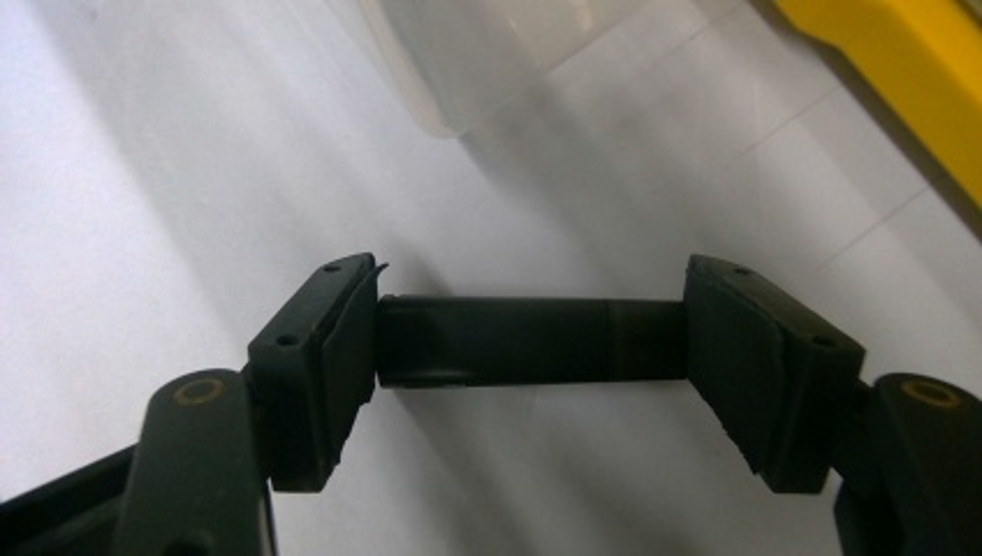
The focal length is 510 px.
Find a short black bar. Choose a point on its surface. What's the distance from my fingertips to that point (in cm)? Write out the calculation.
Where the fingertips would meet: at (529, 307), depth ≈ 11.2 cm
Short black bar: at (452, 341), depth ≈ 8.9 cm
Ahead = object depth - fingertip depth = 8.9 - 11.2 = -2.3 cm
Right of the fingertips ≈ -1.5 cm
Down from the fingertips ≈ 0.5 cm
Total distance = sqrt(ahead^2 + right^2 + down^2) = sqrt((-2.3)^2 + (-1.5)^2 + 0.5^2) = 2.8 cm
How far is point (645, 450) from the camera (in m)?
0.11
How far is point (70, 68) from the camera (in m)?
0.12
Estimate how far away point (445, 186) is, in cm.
11.8
